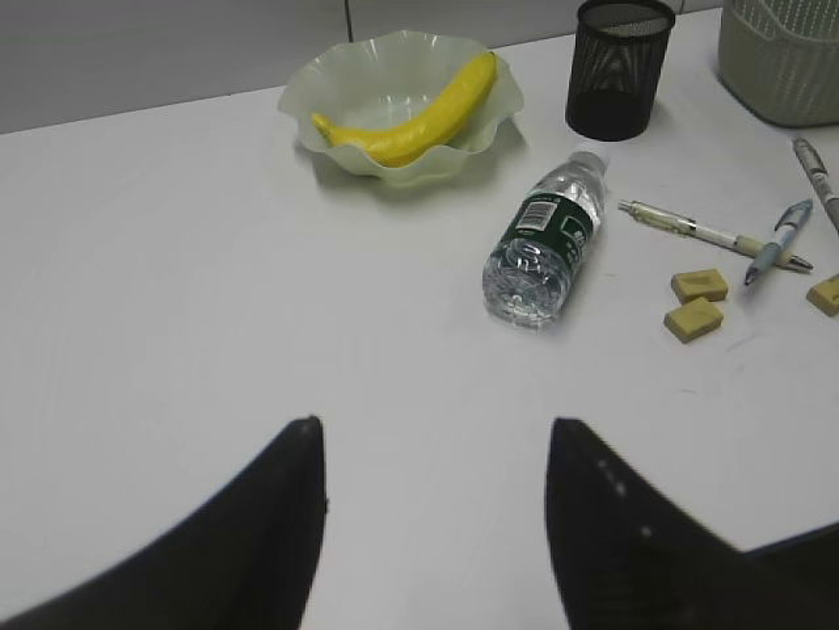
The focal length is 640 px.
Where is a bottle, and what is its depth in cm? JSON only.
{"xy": [531, 268], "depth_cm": 41.9}
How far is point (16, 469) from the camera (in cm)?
39.2
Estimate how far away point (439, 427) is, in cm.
39.9
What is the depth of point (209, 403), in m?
0.419
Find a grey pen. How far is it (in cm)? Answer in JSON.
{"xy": [796, 215], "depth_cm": 49.3}
